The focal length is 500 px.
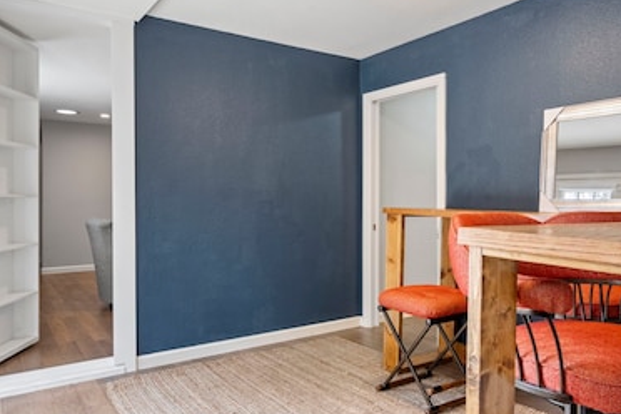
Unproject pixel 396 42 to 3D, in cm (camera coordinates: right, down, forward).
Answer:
(69, -131, 393)

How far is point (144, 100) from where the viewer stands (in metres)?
3.34

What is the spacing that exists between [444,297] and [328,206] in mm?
1746

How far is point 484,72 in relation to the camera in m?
3.33

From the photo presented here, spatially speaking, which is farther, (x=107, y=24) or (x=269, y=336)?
(x=269, y=336)

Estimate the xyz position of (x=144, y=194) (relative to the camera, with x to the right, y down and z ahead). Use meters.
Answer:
(-1.11, -0.09, 3.35)

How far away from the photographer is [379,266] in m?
4.38

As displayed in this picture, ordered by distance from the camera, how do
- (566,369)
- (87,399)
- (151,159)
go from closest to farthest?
1. (566,369)
2. (87,399)
3. (151,159)

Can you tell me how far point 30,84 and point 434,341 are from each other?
3.64m

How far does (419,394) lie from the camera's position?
2778mm

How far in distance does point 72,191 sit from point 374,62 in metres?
5.47

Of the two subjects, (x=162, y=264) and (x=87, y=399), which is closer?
(x=87, y=399)

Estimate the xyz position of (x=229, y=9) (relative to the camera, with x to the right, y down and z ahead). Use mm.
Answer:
(-527, -1293, 3234)

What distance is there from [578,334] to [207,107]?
9.42ft

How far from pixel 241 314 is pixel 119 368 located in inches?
35.6

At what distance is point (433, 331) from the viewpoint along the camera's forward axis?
3.99 metres

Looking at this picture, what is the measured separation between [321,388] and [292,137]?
1.97 m

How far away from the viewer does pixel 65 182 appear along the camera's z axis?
7588 mm

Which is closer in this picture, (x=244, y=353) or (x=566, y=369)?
(x=566, y=369)

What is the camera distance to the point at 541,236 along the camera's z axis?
2.81 ft

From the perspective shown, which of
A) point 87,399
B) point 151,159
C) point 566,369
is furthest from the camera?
point 151,159

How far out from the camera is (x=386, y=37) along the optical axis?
3822mm

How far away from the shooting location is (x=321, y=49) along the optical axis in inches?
161
